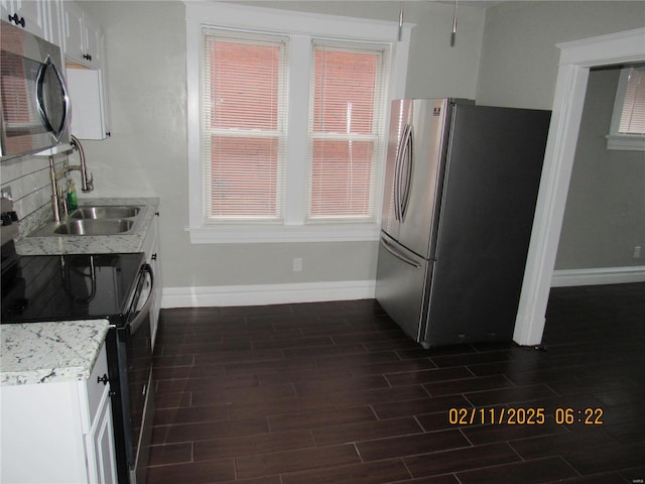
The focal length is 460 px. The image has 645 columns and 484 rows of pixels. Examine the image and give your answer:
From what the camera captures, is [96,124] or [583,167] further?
[583,167]

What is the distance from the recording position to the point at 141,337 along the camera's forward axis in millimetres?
1912

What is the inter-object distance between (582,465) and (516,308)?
133 centimetres

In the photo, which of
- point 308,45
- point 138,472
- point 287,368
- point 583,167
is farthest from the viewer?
point 583,167

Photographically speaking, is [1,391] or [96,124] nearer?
[1,391]

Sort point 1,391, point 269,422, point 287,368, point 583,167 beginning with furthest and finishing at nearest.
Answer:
point 583,167, point 287,368, point 269,422, point 1,391

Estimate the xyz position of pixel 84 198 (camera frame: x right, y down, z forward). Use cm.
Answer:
(-175, -32, 340)

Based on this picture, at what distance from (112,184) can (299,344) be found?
6.02 ft

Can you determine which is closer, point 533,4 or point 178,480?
point 178,480

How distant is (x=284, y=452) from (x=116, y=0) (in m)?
3.11

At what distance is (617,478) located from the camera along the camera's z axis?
7.12 feet

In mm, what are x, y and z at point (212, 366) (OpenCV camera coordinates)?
(-707, 798, 2973)

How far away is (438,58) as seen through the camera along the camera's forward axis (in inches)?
152

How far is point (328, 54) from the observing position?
370 cm

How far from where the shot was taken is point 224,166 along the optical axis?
3.70 metres

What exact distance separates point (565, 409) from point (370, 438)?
120cm

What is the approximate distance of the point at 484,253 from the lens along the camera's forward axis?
3252 mm

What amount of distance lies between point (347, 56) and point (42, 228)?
2.54m

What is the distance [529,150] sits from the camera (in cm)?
313

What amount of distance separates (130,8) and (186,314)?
227 cm

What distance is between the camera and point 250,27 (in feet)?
11.2

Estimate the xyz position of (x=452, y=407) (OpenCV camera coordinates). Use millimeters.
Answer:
(743, 951, 2660)

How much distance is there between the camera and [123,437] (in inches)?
64.3
